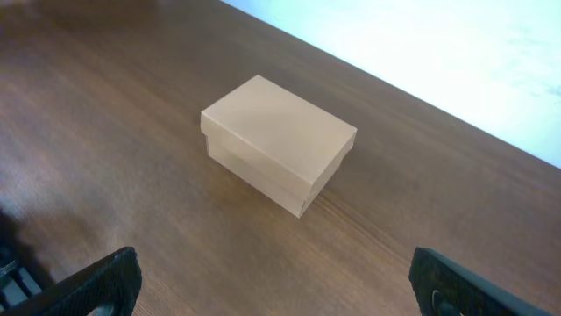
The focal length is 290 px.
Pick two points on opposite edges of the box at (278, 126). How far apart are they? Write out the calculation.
Real size ≈ 16.0 cm
Edges: (243, 178), (299, 97)
Size in the image = sqrt((299 - 243)^2 + (178 - 97)^2) = 98 px
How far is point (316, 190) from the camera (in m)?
0.434
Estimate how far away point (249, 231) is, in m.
0.421
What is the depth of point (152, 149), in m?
0.493
